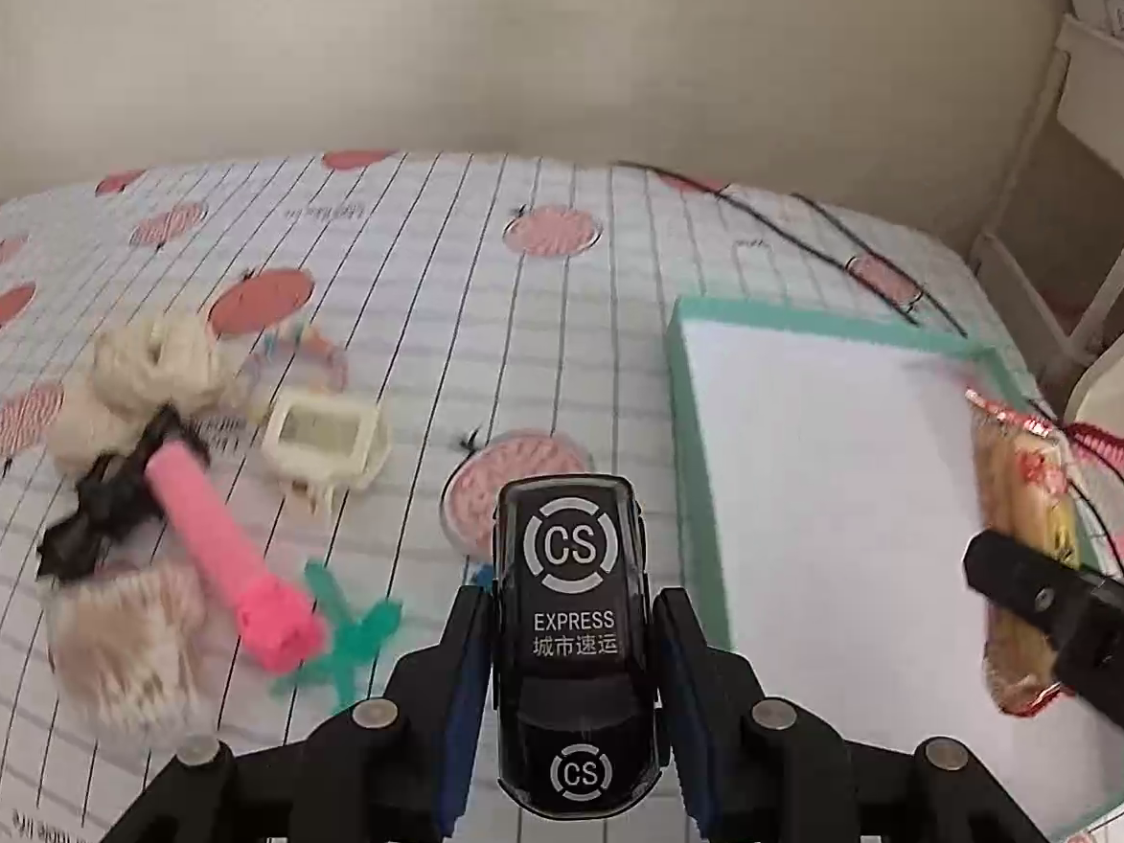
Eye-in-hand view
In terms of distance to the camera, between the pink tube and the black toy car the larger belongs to the pink tube.
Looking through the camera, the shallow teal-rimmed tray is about 0.24 metres away.
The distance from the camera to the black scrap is 0.20 metres.
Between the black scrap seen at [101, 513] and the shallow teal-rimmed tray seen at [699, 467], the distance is 0.27 metres.
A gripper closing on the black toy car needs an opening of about 0.03 metres.
